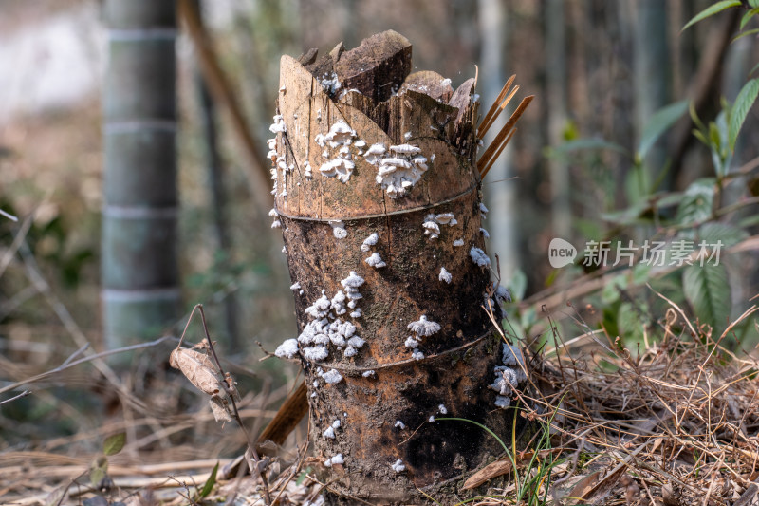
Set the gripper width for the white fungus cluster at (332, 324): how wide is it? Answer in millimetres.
39
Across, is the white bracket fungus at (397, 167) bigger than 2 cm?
yes
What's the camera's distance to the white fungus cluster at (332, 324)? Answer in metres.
0.474
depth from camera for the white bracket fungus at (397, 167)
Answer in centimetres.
45.3
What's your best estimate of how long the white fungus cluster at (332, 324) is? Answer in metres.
0.056
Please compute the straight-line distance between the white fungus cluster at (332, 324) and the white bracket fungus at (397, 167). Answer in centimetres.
9.8
